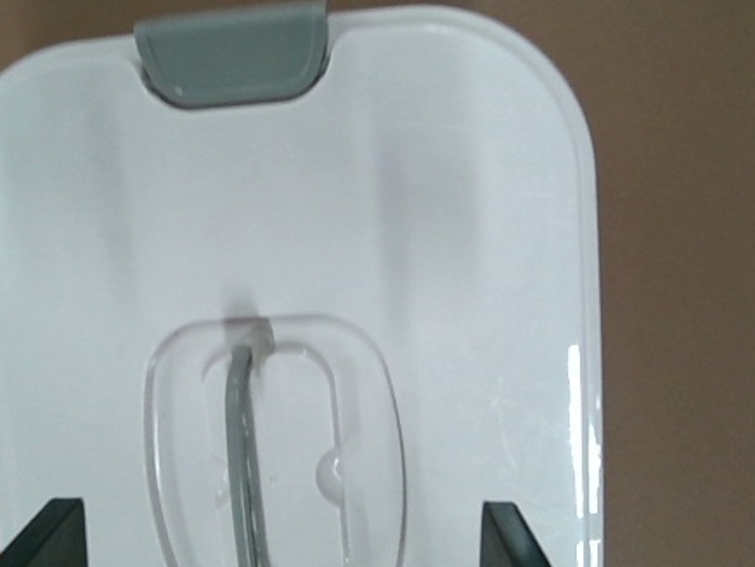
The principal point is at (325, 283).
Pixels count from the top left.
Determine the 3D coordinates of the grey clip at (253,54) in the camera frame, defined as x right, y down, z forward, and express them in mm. -23, -74, 218
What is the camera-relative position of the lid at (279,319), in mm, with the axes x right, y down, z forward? -16, 13, 238
